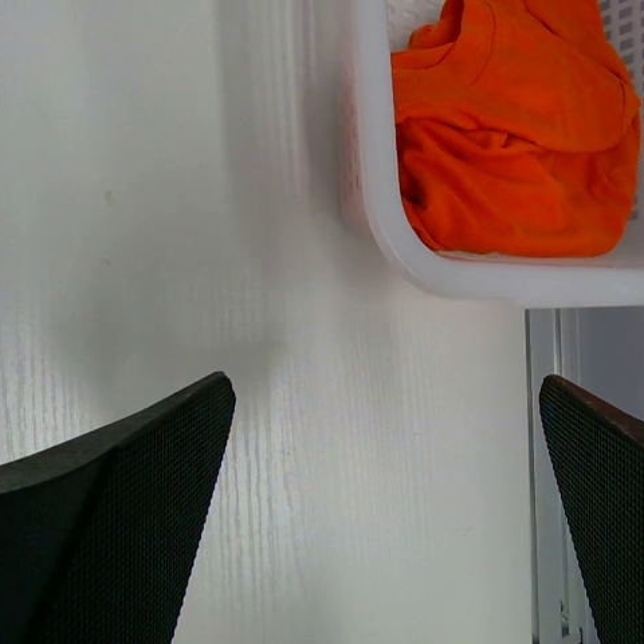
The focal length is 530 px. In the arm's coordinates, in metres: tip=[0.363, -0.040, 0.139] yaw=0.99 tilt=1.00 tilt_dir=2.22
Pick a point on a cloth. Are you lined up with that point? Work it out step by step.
Cloth: pixel (519, 106)
Where the gripper would land, going straight down: (270, 365)
Error right in the image ≈ 0.107 m
Error up in the image ≈ 0.130 m
Image right, in the arm's axes = (cos(yaw), sin(yaw)) = (cos(0.99), sin(0.99)) = (0.549, 0.836)
Image up, in the arm's axes = (-sin(yaw), cos(yaw)) = (-0.836, 0.549)
Move = error right · image right + error up · image up = 0.107 · (0.549, 0.836) + 0.130 · (-0.836, 0.549) = (-0.050, 0.161) m
New position = tip + move = (0.363, -0.040) + (-0.050, 0.161) = (0.313, 0.121) m
Distance to move = √((-0.050)² + 0.161²) = 0.169 m
Lined up (within 0.02 m)? 0.169 ≥ 0.02, so no
